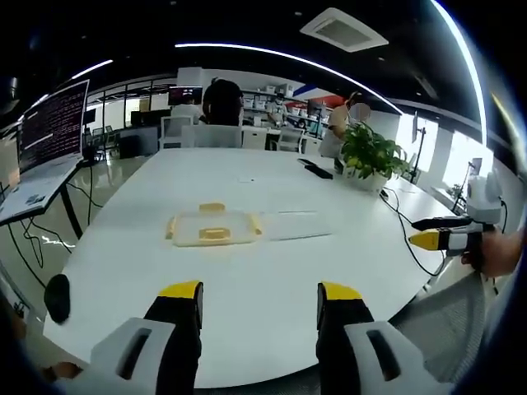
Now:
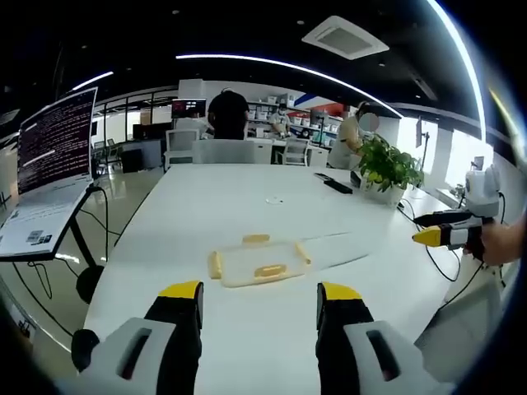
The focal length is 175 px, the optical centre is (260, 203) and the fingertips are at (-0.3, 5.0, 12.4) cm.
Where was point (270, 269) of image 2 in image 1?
[213, 232]
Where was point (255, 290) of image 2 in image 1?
[203, 251]
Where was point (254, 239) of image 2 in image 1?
[210, 208]
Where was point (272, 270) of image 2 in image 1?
[216, 233]
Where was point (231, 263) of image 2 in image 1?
[184, 227]
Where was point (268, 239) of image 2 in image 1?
[223, 209]
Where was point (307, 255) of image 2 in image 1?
[259, 226]
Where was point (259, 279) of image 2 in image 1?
[205, 241]
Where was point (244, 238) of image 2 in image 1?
[201, 206]
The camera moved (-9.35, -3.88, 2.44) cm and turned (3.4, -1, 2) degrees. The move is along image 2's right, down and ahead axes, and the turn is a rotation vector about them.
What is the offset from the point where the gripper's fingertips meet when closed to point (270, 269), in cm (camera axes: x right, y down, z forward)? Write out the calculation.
Same point in image 1: (213, 232)
Lens distortion: small
Without the rotation = (213, 232) rotated by (-3.4, 1, -2) degrees = (217, 244)
Parallax in x = 217 - 270 = -53 px
Pixels from centre = 217 - 260 = -43 px
Depth = (focal length * move right - pixels from centre * move ahead) / parallax = (175 * (-9.35) - (-43) * 2.44) / (-53) = (-1636.25 - (-104.92)) / (-53) = -1531.33 / (-53) = 28.9 cm
Right of the camera ~ 1.7 cm
Down from the camera ~ 11.4 cm
From the fingertips = (right, down, depth) - fingertips = (1.7, 11.4, 28.9) - (-0.3, 5.0, 12.4) = (2.0, 6.4, 16.5) cm
Between the fingers? no
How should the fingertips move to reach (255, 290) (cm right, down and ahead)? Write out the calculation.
Same point in image 1: (203, 251)
Lens distortion: too large to triangulate
Depth ~ 27.5 cm
Right of the camera ~ -0.9 cm
Down from the camera ~ 14.9 cm
From the fingertips = (right, down, depth) - fingertips = (-0.9, 14.9, 27.5) - (-0.3, 5.0, 12.4) = (-0.6, 9.9, 15.1) cm
Between the fingers? no
